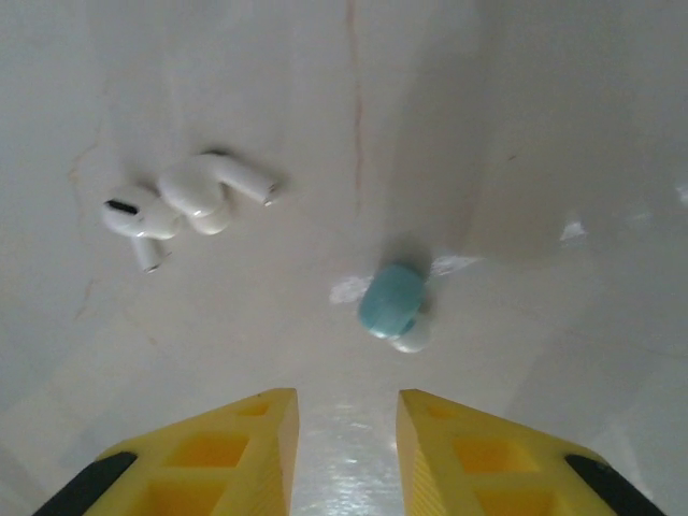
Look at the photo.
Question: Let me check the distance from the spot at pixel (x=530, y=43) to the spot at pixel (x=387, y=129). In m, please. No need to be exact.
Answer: About 0.03 metres.

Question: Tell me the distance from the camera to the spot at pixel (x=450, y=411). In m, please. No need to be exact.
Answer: About 0.08 metres.

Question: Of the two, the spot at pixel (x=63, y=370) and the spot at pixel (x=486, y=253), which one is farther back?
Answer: The spot at pixel (x=63, y=370).

